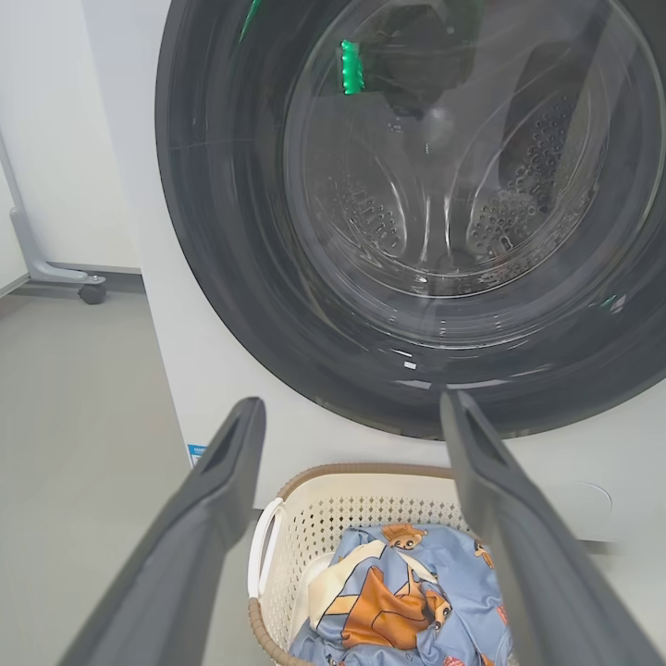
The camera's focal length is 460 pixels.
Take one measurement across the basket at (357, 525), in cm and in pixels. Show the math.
True size ~ 24.3 cm
Endpoints: (250, 616), (427, 467)
Size in the image = sqrt((427 - 250)**2 + (616 - 467)**2) = 231 px
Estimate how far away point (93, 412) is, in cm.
80.5
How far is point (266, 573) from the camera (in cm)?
43.0
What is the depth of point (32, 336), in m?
1.009
